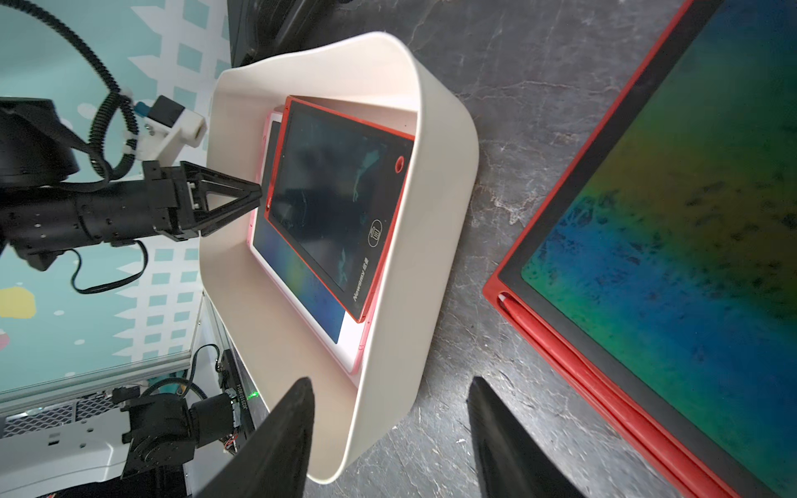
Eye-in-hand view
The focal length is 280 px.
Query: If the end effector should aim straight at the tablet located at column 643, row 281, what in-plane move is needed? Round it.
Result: Right by 11 cm and up by 2 cm.
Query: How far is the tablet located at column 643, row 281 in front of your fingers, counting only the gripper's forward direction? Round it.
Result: 4 cm.
